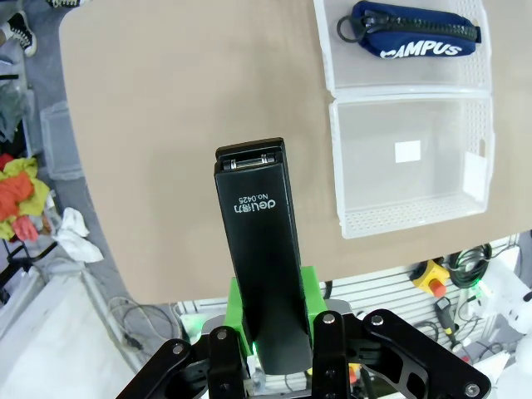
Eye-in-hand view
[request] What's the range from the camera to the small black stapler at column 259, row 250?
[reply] 11.7 cm
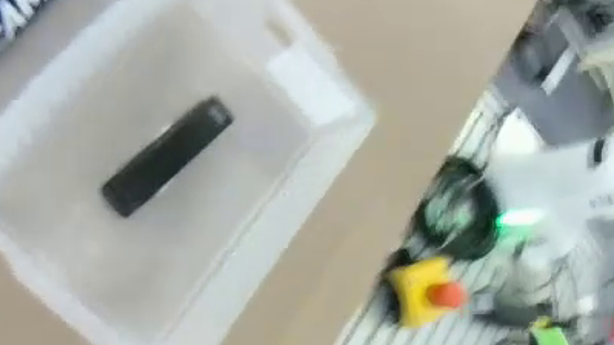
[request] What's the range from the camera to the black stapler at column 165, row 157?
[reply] 40.8 cm
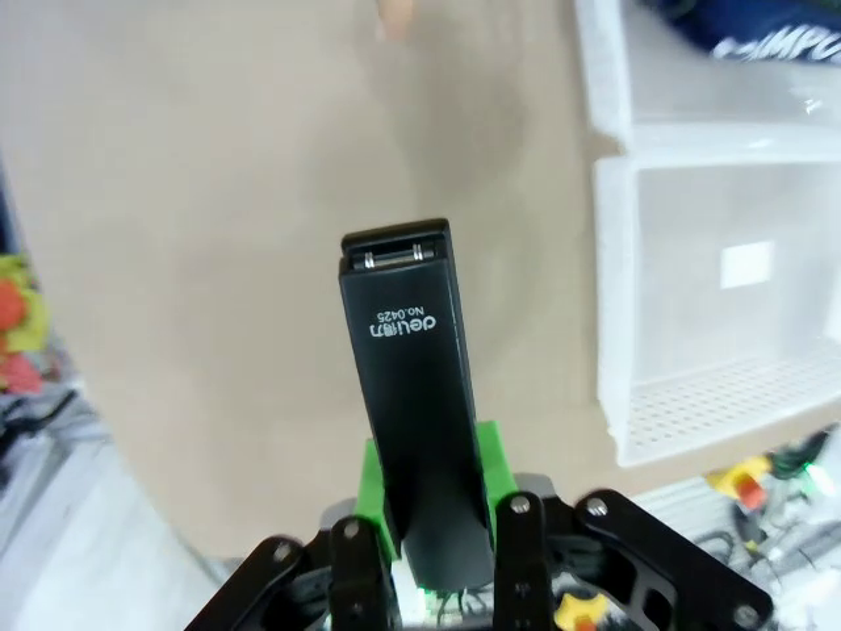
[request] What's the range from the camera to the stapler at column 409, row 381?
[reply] 11.7 cm
